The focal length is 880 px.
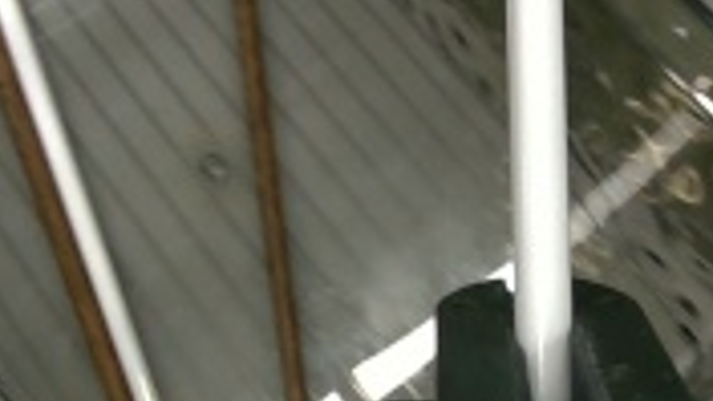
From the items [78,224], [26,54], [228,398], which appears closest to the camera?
[228,398]

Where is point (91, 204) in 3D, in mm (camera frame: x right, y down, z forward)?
(-71, 2, 250)

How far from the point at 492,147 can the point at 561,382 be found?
0.163 meters

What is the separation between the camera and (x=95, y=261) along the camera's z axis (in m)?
0.242

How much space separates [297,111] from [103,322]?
7.9 cm

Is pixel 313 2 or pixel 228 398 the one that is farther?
pixel 313 2

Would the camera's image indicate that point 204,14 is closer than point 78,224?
No

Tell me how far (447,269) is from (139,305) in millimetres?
82

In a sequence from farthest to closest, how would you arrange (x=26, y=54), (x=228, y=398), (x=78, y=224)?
1. (x=26, y=54)
2. (x=78, y=224)
3. (x=228, y=398)

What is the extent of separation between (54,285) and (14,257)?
14 millimetres

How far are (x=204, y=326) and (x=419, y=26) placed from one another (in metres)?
0.108

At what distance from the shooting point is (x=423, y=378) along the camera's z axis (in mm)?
225

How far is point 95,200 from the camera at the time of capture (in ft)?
0.826

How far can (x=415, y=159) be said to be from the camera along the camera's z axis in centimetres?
25.1

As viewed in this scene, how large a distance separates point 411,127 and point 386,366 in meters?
0.070

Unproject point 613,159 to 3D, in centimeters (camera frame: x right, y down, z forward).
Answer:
(6.3, -1.0, 21.2)

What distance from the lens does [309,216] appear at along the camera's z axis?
0.246m

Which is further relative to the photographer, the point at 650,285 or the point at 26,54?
the point at 26,54

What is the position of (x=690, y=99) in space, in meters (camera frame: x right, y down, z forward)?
(0.068, -0.021, 0.176)

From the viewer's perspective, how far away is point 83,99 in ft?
0.871

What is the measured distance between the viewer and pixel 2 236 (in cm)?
24.9

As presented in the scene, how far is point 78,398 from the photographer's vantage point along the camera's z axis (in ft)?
0.748

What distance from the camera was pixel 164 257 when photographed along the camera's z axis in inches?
9.58
